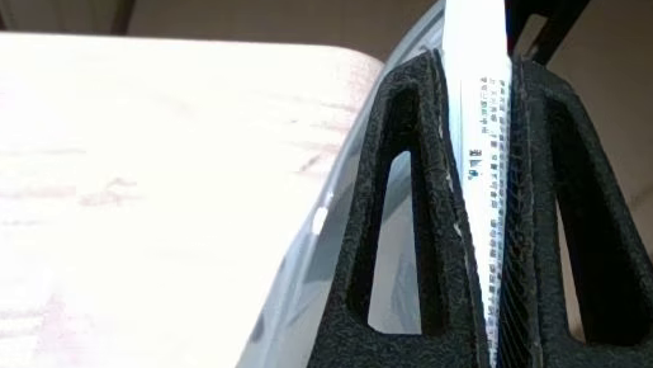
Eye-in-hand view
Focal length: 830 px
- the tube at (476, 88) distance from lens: 4.4 in
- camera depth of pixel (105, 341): 11.7 in
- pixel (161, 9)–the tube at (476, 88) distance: 57.4 in
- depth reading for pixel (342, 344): 3.3 in
